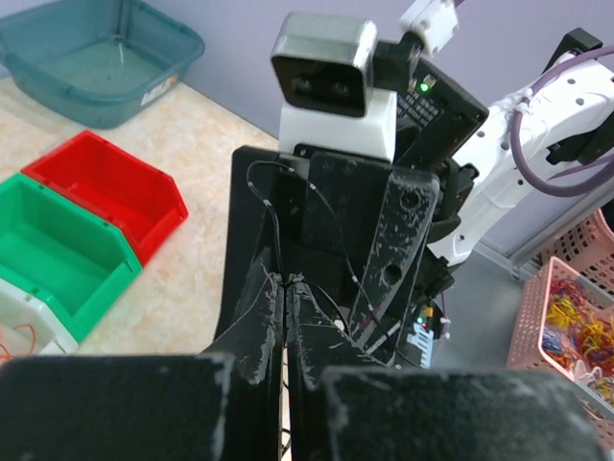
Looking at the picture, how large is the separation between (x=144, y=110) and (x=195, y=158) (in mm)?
145

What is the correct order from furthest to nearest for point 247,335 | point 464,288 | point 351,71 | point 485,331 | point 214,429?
1. point 464,288
2. point 485,331
3. point 351,71
4. point 247,335
5. point 214,429

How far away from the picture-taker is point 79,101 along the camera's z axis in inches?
23.72

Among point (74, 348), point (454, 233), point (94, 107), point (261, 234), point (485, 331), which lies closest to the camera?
point (261, 234)

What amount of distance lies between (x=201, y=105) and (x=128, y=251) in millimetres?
455

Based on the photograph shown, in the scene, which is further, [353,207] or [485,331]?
[485,331]

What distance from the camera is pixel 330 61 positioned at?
0.548 ft

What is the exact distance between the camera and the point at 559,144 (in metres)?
0.46

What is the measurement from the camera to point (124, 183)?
58.9 cm

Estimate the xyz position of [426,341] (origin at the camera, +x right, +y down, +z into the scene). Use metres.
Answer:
(0.193, 0.180, 0.682)

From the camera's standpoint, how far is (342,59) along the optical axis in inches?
6.52

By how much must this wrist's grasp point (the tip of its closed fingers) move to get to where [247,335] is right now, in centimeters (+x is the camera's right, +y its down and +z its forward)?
(-0.6, 0.4, -5.7)

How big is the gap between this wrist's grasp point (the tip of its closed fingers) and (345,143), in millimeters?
86

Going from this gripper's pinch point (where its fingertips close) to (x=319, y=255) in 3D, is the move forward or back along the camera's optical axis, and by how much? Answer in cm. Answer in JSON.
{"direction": "forward", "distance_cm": 6.8}

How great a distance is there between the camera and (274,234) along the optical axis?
20.4 cm

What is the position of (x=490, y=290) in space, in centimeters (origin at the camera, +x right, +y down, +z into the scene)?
(36.8, 12.0, 84.8)

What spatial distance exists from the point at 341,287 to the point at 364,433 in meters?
0.19

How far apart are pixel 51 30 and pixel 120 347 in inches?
23.85

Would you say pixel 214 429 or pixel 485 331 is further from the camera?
pixel 485 331

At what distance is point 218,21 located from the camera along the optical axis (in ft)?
2.76

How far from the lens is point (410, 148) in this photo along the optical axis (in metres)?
0.26

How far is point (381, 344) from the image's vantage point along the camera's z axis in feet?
0.71

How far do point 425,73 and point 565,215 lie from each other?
761mm

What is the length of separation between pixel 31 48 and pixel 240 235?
736 mm

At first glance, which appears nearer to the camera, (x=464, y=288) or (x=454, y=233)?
(x=454, y=233)

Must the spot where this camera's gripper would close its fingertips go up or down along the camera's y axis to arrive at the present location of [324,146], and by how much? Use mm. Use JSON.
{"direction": "up", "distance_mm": 61}

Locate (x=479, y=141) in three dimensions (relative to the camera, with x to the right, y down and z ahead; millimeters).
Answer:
(147, -76, 362)
